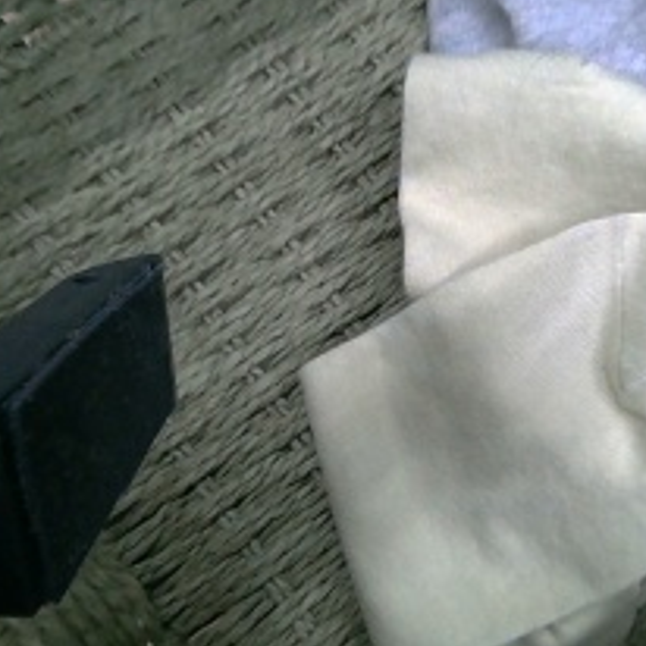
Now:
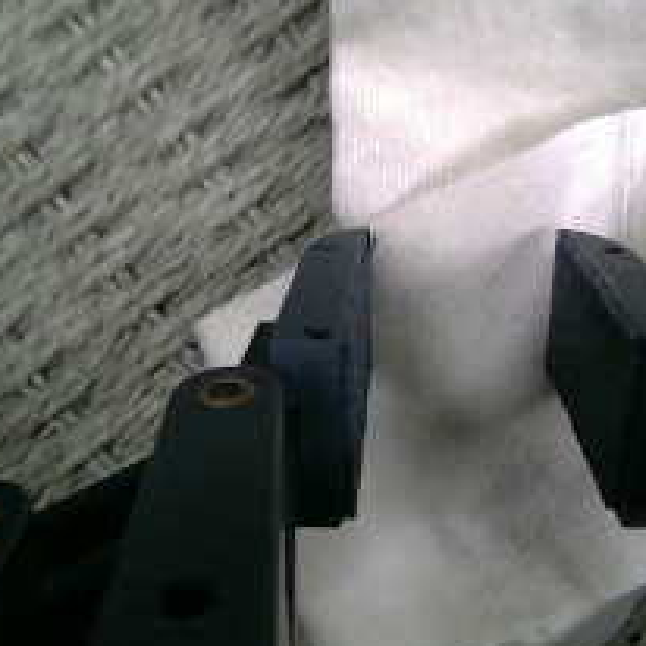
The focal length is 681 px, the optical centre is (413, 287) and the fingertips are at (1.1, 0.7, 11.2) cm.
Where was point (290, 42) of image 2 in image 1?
[368, 180]
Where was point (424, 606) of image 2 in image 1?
[467, 599]
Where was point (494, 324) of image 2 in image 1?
[525, 362]
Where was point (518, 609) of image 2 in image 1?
[543, 603]
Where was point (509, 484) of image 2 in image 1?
[537, 488]
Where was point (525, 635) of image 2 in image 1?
[545, 635]
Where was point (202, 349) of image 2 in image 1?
[294, 394]
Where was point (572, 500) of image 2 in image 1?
[586, 500]
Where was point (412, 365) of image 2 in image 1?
[466, 392]
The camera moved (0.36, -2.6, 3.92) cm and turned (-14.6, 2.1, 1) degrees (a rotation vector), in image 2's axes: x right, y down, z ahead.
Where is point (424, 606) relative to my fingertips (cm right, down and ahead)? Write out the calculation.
In image 1: (467, 599)
Lens distortion: small
With the camera's turn undone = (467, 599) rotated by (14.6, -2.1, -1) degrees = (442, 406)
Shift in y = 406 − 606 = -200 px
Pixels from centre = 406 − 287 = 119 px
Depth = (focal length × move down − pixels from centre × move ahead) ÷ shift = (681 × (-2.6) − 119 × 3.92) ÷ (-200) = (-1770.6 − 466.48) ÷ (-200) = -2237.08 ÷ (-200) = 11.2 cm
Right of the camera = (x − centre x) × depth ÷ focal length = (424 − 413) × 11.2 ÷ 681 = 0.2 cm
Down from the camera = (y − centre y) × depth ÷ focal length = (606 − 287) × 11.2 ÷ 681 = 5.2 cm
Offset = (right, down, depth) − fingertips = (0.2, 5.2, 11.2) − (1.1, 0.7, 11.2) = (-0.9, 4.5, 0.0) cm
Between the fingers? no
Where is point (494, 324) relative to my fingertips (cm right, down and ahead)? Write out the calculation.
In image 1: (525, 362)
Lens distortion: small
With the camera's turn undone = (525, 362) rotated by (14.6, -2.1, -1) degrees = (500, 186)
Shift in y = 186 − 324 = -138 px
Pixels from centre = 186 − 287 = -101 px
Depth = (focal length × move down − pixels from centre × move ahead) ÷ shift = (681 × (-2.6) − (-101) × 3.92) ÷ (-138) = (-1770.6 − (-395.92)) ÷ (-138) = -1374.68 ÷ (-138) = 10.0 cm
Right of the camera = (x − centre x) × depth ÷ focal length = (494 − 413) × 10.0 ÷ 681 = 1.2 cm
Down from the camera = (y − centre y) × depth ÷ focal length = (324 − 287) × 10.0 ÷ 681 = 0.5 cm
Offset = (right, down, depth) − fingertips = (1.2, 0.5, 10.0) − (1.1, 0.7, 11.2) = (0.1, -0.2, -1.2) cm
Between the fingers? yes
